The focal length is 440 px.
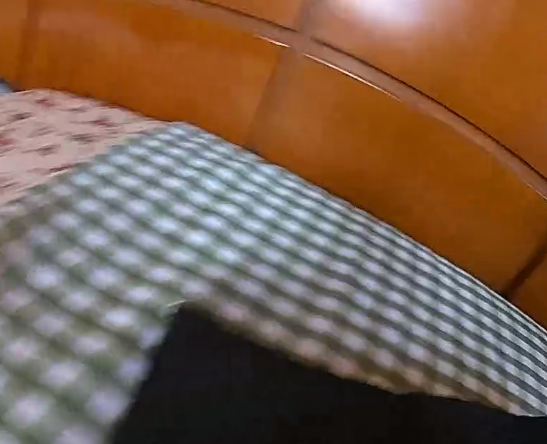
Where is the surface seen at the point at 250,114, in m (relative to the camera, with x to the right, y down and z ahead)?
(-0.026, -0.136, 0.535)

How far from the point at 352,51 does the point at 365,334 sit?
32.0 centimetres

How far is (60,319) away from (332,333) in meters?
0.197

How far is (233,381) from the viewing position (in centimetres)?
23.7

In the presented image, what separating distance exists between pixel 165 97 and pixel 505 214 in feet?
1.493

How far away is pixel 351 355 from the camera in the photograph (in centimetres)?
30.9

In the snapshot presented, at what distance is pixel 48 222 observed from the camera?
301mm

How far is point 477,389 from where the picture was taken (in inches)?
13.14

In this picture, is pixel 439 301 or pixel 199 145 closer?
pixel 439 301

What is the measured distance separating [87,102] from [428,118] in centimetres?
41.5

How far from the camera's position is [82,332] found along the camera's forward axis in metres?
0.237

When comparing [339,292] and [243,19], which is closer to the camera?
[339,292]

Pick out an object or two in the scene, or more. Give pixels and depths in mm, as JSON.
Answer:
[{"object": "pants", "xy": [312, 415], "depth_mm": 227}, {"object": "checked cover", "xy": [242, 246], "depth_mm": 368}]

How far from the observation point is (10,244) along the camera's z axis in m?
0.266

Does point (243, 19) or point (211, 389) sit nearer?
point (211, 389)

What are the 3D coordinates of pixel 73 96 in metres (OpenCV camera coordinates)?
(-0.254, -0.180, 0.521)

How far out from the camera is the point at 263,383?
0.240 metres

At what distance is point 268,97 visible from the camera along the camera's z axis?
0.521 m
